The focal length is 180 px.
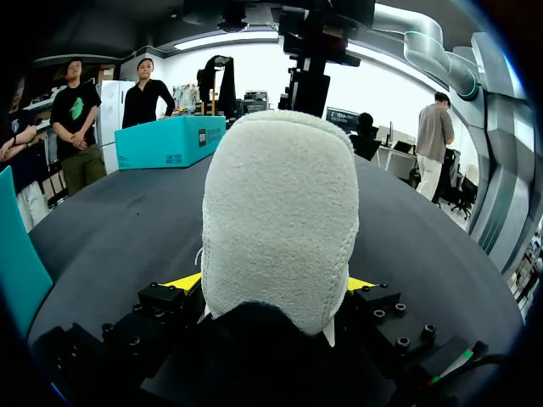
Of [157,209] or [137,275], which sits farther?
[157,209]

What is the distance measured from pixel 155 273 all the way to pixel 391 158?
3.775 m

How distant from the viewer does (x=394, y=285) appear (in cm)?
12.9

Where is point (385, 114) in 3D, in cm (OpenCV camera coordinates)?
(219.3, -178.0, 254.1)

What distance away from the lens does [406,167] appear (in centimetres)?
284.7

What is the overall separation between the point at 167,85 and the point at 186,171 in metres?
3.682

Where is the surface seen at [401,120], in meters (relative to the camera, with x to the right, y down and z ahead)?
(2.613, -1.727, 2.533)

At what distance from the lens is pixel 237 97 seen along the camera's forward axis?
2.575m

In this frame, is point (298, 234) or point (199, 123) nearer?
point (298, 234)

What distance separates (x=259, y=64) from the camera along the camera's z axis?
2.342 meters

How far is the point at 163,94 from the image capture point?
1206 mm

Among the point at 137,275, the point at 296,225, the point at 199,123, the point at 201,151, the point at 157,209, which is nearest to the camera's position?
the point at 296,225

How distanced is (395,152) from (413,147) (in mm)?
588

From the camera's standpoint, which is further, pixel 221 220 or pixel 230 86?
pixel 230 86

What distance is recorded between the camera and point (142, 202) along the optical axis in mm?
249

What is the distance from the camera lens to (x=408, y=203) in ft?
1.018

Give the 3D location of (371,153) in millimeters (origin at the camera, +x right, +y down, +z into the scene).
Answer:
(1233, -657, 1871)

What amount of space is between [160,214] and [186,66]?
382.1cm

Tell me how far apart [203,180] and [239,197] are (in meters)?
0.335

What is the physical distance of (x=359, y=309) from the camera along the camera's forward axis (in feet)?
0.207

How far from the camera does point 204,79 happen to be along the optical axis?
5.948 ft

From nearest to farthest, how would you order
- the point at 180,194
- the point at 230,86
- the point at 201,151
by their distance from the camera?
the point at 180,194 < the point at 201,151 < the point at 230,86

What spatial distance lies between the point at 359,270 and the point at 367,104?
3510mm
